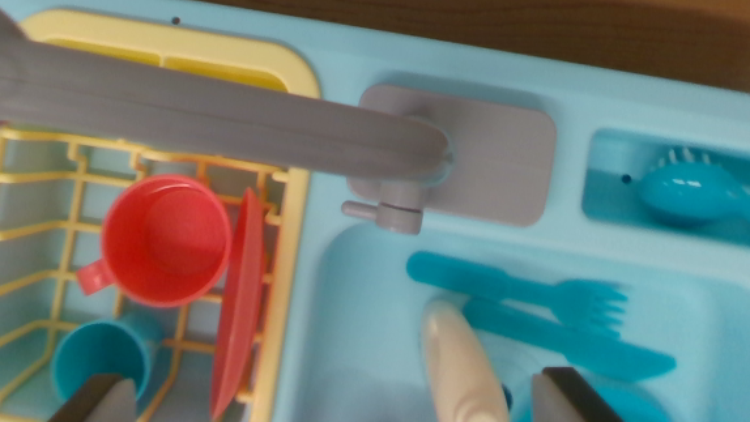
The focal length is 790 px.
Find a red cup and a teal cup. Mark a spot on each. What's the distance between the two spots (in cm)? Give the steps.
Red cup: pixel (165, 242), depth ≈ 40.1 cm
Teal cup: pixel (120, 346), depth ≈ 39.5 cm
Offset in the image plane ≈ 5.4 cm
Depth offset = 40.1 - 39.5 = 0.6 cm
Total distance = √(offset in the image plane² + depth offset²) = √(5.4² + 0.6²) = 5.4 cm
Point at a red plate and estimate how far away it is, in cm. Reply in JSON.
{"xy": [243, 288], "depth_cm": 31.2}
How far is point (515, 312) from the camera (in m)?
0.404
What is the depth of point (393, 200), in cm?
29.9
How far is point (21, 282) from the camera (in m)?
0.375
